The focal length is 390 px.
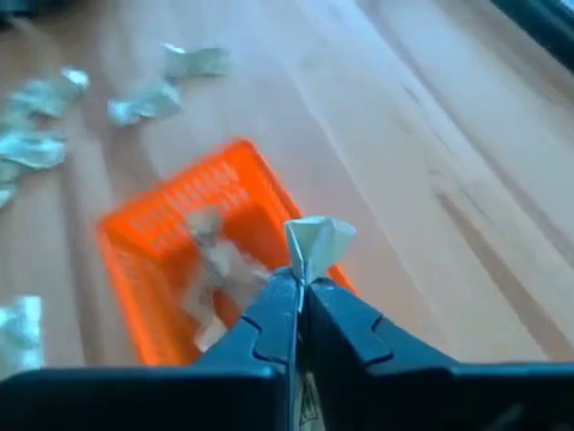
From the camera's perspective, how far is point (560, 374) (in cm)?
3.6

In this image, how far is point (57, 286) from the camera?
0.904 ft

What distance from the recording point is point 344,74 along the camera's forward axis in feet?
1.050

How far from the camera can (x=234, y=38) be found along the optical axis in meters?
0.355

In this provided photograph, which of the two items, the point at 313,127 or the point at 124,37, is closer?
the point at 313,127

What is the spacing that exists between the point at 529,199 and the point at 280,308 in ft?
0.792

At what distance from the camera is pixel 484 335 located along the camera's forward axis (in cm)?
23.0

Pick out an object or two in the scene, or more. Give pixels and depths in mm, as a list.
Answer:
- bin (184,211): 259 mm

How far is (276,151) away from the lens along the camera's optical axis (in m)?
0.299

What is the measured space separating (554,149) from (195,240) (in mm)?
250

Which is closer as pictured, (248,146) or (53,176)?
(248,146)

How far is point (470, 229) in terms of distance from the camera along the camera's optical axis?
256mm

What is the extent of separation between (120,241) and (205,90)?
160 mm

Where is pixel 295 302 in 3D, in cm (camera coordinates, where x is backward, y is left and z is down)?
(-8.5, -0.2, 1.9)

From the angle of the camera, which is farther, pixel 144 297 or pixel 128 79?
pixel 128 79

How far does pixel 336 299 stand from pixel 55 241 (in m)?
0.282

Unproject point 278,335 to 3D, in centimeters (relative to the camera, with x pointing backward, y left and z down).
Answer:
(-6.7, 0.2, 2.1)

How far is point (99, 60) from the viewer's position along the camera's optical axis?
367 millimetres
